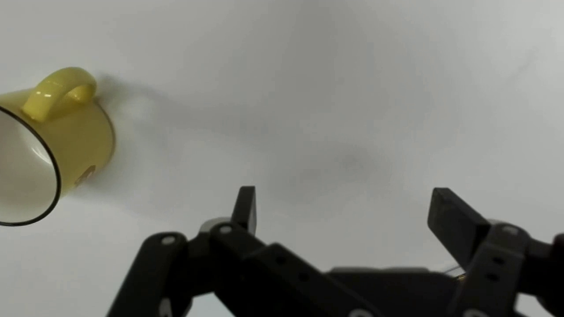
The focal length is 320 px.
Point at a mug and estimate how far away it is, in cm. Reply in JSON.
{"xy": [57, 138], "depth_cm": 23.0}
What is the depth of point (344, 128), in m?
0.289
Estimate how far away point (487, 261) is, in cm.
9.1
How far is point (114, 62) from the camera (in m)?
0.274
